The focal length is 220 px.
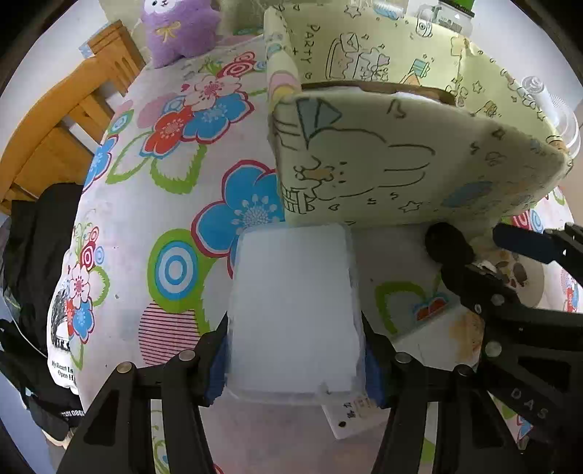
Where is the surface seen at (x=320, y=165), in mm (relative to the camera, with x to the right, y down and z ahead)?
(9, -29, 69)

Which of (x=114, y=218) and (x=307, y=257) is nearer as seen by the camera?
(x=307, y=257)

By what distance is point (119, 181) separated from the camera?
0.164m

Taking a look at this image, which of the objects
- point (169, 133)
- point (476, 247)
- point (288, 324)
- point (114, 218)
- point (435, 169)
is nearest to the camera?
point (435, 169)

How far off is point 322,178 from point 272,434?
0.478 feet

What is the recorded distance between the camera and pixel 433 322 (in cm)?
10.2

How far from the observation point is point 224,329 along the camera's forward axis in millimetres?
92

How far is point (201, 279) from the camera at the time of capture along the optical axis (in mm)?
135

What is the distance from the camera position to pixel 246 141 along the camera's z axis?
0.532 ft

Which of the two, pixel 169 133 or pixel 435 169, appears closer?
pixel 435 169

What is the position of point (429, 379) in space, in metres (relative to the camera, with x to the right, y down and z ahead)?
(0.050, 0.046, 0.061)

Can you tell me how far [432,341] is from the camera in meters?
0.099

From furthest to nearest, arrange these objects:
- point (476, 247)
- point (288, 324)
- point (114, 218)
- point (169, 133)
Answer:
point (169, 133)
point (114, 218)
point (476, 247)
point (288, 324)

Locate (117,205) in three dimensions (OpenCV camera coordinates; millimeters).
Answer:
(-163, -46, 156)

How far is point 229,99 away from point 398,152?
0.199 m

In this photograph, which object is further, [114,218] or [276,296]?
[114,218]

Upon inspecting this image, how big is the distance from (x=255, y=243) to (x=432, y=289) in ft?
0.376

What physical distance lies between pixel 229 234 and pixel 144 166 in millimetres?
123

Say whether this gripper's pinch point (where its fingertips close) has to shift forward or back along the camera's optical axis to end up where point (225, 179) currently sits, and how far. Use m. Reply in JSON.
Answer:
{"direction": "forward", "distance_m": 0.022}

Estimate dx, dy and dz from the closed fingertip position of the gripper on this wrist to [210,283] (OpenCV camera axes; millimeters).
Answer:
(-52, -17, 4)

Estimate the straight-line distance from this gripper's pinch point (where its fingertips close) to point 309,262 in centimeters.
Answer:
4.2

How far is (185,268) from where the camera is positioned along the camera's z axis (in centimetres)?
13.8

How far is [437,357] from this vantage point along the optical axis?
96 mm

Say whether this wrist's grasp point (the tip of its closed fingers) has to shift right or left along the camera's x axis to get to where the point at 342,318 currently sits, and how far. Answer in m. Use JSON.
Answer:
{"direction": "right", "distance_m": 0.021}

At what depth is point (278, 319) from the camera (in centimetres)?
9.1

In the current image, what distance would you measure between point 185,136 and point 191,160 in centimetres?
3.7

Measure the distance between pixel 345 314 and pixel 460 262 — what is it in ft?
0.317
